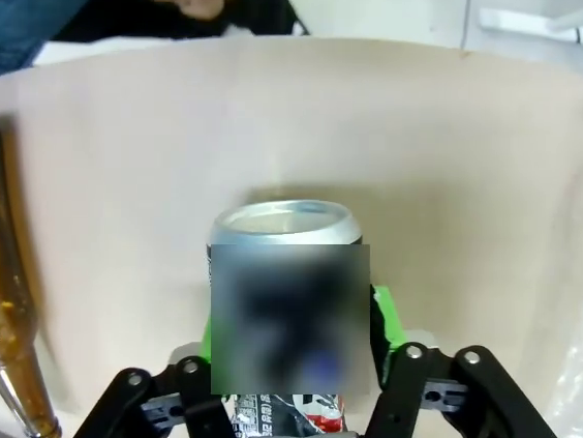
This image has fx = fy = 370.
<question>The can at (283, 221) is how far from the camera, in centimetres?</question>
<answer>11.2cm.</answer>
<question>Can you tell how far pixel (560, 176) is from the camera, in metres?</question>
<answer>0.132m.</answer>
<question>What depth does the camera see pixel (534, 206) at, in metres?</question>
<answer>0.137m.</answer>
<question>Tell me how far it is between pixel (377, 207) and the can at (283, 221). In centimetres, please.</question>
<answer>4.9cm.</answer>
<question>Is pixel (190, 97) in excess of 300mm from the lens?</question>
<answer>Nope.</answer>
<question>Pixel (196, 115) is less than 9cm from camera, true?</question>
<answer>Nope.</answer>
